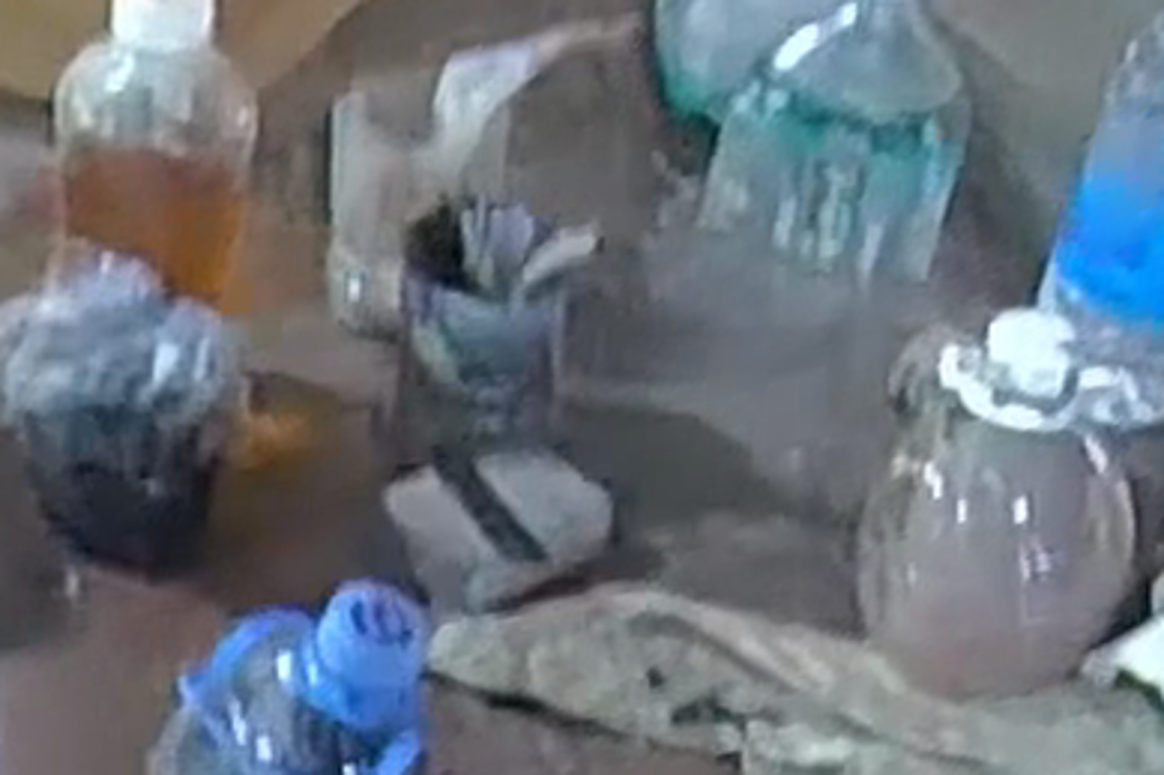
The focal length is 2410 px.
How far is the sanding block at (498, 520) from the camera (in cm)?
85.8
